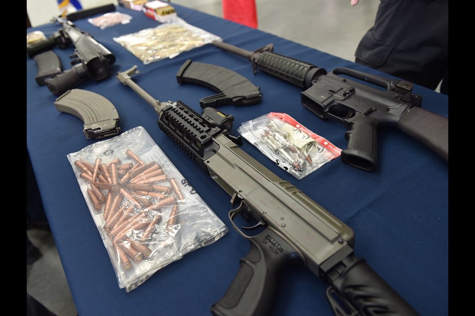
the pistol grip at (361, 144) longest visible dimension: 9.9 cm
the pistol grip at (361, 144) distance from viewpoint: 62.6 cm
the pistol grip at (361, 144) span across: 5.4 cm
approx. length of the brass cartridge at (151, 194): 5.9 cm
